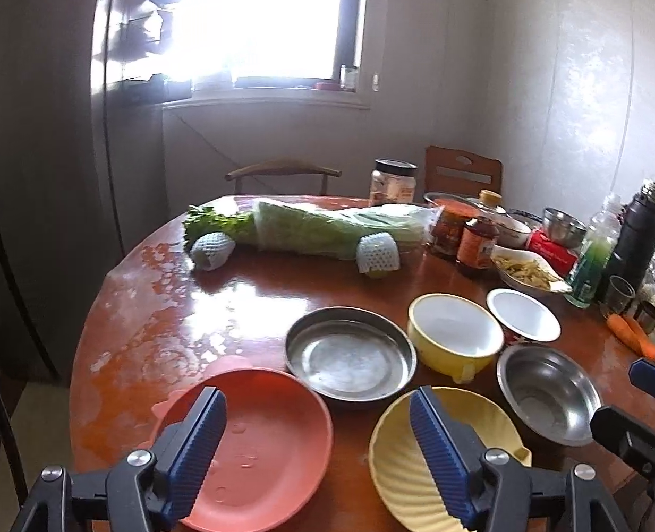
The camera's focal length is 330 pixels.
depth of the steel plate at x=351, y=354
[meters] 0.343 meters
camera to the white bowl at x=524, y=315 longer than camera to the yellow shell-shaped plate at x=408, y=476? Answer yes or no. Yes
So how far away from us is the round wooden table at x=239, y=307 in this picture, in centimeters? 40.0 centimeters
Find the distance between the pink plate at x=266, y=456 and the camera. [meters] 0.222 meters
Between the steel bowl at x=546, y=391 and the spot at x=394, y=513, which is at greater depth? The steel bowl at x=546, y=391
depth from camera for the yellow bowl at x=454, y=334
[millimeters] 375 millimeters
